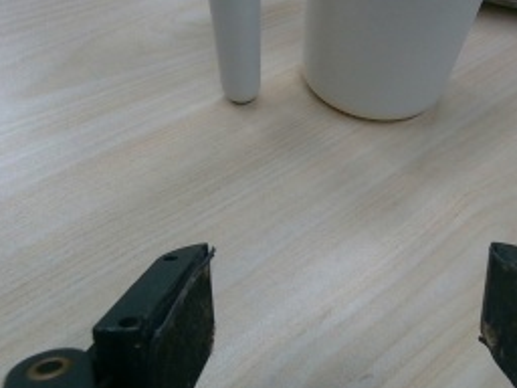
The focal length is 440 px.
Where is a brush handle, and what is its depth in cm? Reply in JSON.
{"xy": [235, 49], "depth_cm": 17.4}
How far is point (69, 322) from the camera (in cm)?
13.1
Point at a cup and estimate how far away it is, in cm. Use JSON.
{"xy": [386, 49], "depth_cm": 17.1}
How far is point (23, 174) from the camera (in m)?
0.16
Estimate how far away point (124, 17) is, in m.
0.23
